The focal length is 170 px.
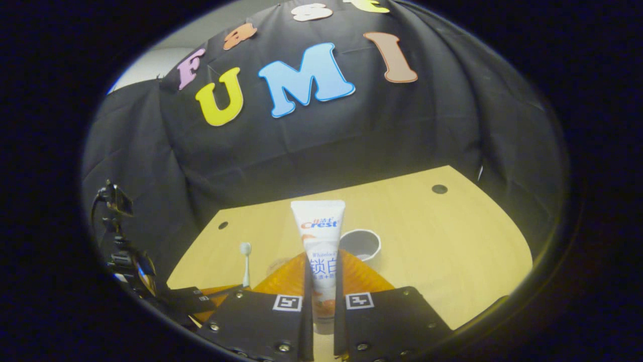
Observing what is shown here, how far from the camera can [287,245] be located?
0.389 metres

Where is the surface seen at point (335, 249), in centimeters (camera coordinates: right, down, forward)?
(1.5, 5.0, 13.2)

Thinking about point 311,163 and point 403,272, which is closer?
point 403,272

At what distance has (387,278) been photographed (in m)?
0.243

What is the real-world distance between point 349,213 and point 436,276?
0.289 meters

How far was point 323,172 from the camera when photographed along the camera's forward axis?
25.35 inches

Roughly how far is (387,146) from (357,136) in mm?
116

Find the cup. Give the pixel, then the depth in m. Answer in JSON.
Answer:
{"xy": [361, 245], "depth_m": 0.267}

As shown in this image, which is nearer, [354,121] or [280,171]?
[354,121]

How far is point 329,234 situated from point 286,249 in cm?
28.1

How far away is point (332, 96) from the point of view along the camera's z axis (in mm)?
477

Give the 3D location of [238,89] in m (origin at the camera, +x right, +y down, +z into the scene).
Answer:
(-0.340, -0.519, 0.506)

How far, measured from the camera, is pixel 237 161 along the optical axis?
688 mm

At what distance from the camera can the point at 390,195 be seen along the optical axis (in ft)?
1.503

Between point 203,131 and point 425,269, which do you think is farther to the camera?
point 203,131

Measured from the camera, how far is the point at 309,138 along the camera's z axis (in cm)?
58.1

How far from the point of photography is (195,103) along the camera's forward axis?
55.3cm

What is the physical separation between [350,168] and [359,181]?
0.068 m
